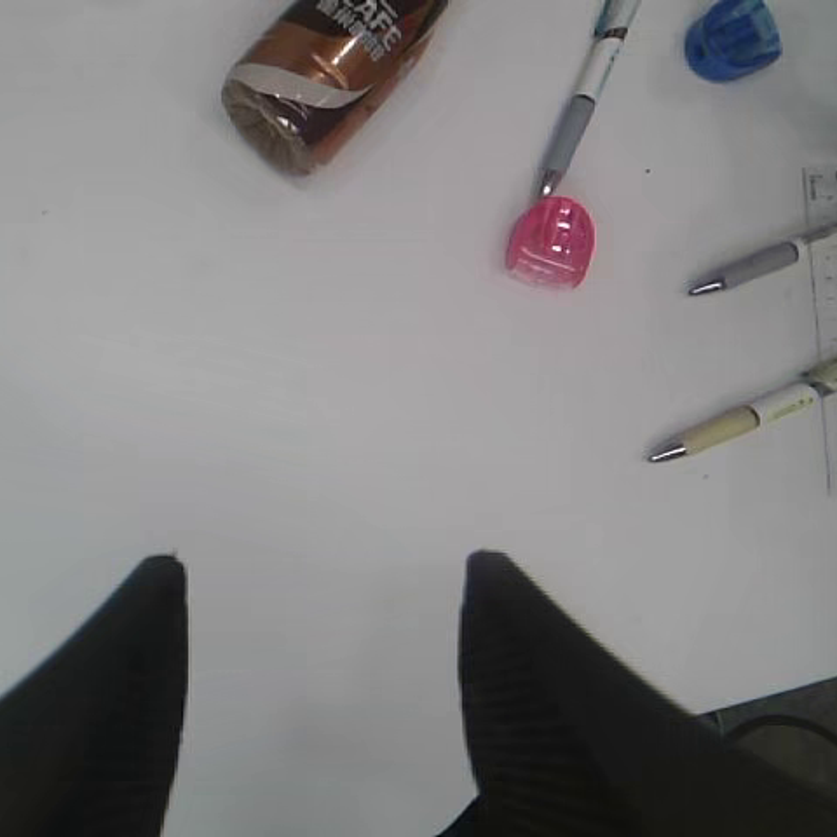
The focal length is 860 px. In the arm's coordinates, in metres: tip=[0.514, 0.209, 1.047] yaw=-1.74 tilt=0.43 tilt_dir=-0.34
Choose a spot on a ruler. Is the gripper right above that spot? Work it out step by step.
Ruler: pixel (832, 187)
Where the gripper would land: (265, 490)
Offset right in the picture ≈ 0.280 m
Offset up in the picture ≈ 0.152 m
Picture right, in the arm's axes = (cos(yaw), sin(yaw)) = (cos(-1.74), sin(-1.74)) = (-0.168, -0.986)
Picture up, in the arm's axes = (-sin(yaw), cos(yaw)) = (0.986, -0.168)
Move = offset right * picture right + offset up * picture up = 0.280 * (-0.168, -0.986) + 0.152 * (0.986, -0.168) = (0.103, -0.302) m
Goal = tip + move = (0.514, 0.209) + (0.103, -0.302) = (0.617, -0.093) m
Distance to move = sqrt(0.103^2 + (-0.302)^2) = 0.319 m
Lined up (within 0.02 m)? 0.319 >= 0.02, so no
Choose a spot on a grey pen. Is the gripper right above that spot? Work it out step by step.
Grey pen: pixel (564, 143)
Where the gripper would land: (265, 490)
Offset right in the picture ≈ 0.141 m
Offset up in the picture ≈ 0.167 m
Picture right, in the arm's axes = (cos(yaw), sin(yaw)) = (cos(-1.74), sin(-1.74)) = (-0.168, -0.986)
Picture up, in the arm's axes = (-sin(yaw), cos(yaw)) = (0.986, -0.168)
Move = offset right * picture right + offset up * picture up = 0.141 * (-0.168, -0.986) + 0.167 * (0.986, -0.168) = (0.141, -0.167) m
Goal = tip + move = (0.514, 0.209) + (0.141, -0.167) = (0.655, 0.042) m
Distance to move = sqrt(0.141^2 + (-0.167)^2) = 0.219 m
Lined up (within 0.02 m)? 0.219 >= 0.02, so no
